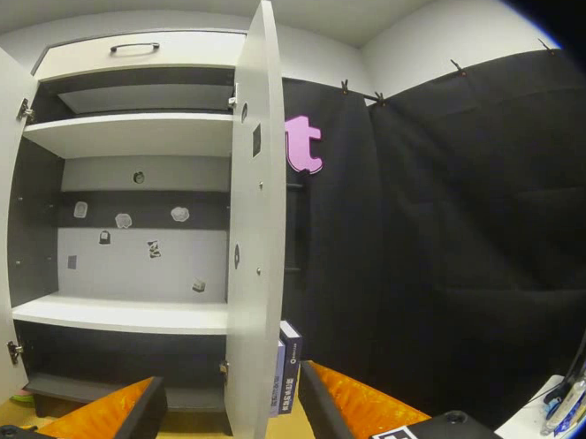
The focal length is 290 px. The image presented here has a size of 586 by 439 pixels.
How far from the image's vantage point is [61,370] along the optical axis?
0.43 metres

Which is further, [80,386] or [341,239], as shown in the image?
[341,239]

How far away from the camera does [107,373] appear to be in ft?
1.65

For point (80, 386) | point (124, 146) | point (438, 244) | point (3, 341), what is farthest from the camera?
point (438, 244)

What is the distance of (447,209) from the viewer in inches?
39.57

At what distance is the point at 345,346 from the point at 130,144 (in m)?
1.19

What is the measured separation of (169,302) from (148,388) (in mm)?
636

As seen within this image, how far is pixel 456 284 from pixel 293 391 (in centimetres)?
72.1

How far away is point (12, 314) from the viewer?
1.028 feet

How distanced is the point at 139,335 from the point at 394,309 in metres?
1.01

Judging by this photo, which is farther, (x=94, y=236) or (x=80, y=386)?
(x=94, y=236)

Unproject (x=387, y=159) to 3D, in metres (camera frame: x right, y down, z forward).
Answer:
(0.460, -0.327, 1.270)

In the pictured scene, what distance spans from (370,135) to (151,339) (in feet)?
4.41

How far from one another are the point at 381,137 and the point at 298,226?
693mm

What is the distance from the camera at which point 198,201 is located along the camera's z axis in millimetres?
804

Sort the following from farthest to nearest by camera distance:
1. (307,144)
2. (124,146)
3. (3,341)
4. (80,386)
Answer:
(307,144), (124,146), (80,386), (3,341)

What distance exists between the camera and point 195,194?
0.80 meters

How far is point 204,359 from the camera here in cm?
72.6

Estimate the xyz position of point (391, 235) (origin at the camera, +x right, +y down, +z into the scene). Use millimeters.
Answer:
(445, 66, 1204)

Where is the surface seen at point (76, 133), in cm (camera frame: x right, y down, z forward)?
(-46.5, -24.6, 47.4)

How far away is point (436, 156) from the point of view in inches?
41.87

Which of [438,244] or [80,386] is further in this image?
[438,244]

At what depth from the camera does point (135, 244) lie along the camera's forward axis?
2.357ft
